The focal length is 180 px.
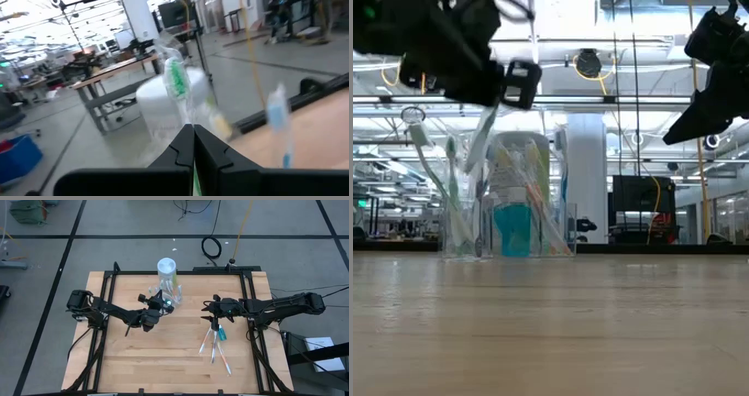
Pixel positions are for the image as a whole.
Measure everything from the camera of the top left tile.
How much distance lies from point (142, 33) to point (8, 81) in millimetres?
3447

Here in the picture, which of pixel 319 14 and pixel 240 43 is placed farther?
pixel 240 43

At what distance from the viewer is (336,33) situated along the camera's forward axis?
138.45 inches

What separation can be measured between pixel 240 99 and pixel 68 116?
11.687ft

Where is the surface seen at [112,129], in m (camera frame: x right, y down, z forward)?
(-0.978, 0.456, 2.724)

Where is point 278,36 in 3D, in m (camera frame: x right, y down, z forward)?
(2.581, -1.584, 4.390)

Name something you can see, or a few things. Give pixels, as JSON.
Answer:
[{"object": "green-bristled toothbrush", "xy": [178, 81]}]

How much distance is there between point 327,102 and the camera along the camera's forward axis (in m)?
0.440

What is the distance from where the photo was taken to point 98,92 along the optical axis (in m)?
3.028

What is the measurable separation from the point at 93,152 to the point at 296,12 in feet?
15.967

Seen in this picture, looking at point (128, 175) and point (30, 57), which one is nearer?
point (128, 175)

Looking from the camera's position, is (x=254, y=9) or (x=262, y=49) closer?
(x=262, y=49)

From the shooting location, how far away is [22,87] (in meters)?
4.391

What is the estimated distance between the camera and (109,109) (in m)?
3.021

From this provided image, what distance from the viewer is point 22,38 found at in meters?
4.073

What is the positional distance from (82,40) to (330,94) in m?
4.745

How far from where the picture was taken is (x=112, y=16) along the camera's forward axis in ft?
13.449

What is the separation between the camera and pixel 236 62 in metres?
3.797
